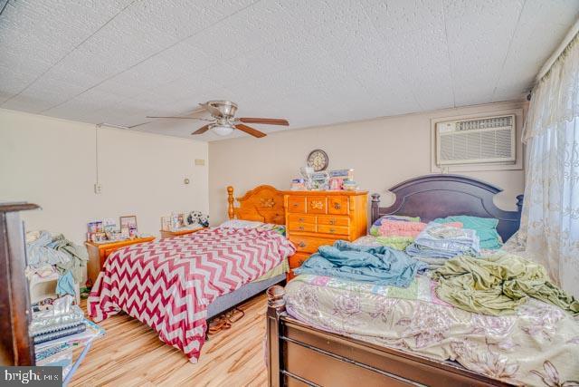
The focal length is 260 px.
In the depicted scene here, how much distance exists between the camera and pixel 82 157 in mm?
3473

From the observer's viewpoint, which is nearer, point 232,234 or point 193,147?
point 232,234

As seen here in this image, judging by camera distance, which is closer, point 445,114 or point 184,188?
point 445,114

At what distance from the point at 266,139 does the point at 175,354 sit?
129 inches

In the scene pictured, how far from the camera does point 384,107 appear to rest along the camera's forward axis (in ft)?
9.64

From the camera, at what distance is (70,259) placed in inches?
116

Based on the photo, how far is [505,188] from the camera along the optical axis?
276cm

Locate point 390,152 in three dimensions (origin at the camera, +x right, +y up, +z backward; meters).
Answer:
(1.33, 0.54, -3.37)

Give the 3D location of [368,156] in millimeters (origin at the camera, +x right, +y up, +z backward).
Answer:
(1091, 511, -3527)

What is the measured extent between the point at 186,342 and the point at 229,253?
2.85 feet

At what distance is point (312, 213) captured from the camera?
3418mm

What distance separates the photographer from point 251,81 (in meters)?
2.17

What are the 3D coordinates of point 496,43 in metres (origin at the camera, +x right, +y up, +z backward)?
(1.31, 0.95, -1.62)

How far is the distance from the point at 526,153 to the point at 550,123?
94cm

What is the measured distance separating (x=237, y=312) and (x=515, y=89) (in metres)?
3.56

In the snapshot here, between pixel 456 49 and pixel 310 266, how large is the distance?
68.5 inches

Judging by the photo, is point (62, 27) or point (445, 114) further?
point (445, 114)

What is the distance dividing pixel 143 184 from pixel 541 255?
4779 mm

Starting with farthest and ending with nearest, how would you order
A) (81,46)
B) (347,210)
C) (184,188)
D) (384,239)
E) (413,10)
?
(184,188)
(347,210)
(384,239)
(81,46)
(413,10)

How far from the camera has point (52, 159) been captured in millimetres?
3211

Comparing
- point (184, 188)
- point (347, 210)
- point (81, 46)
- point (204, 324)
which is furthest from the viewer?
point (184, 188)

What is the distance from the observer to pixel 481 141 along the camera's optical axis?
9.30ft

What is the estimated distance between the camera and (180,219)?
4.62 metres
